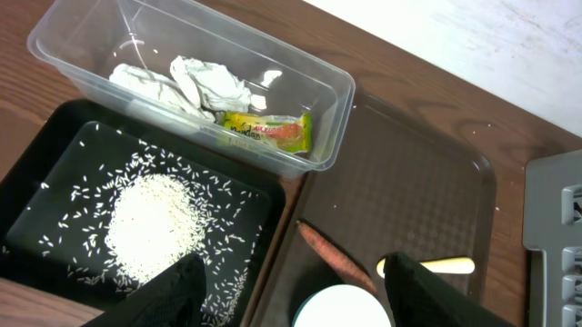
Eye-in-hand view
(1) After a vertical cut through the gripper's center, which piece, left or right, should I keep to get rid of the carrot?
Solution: left
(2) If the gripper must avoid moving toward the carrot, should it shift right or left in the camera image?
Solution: left
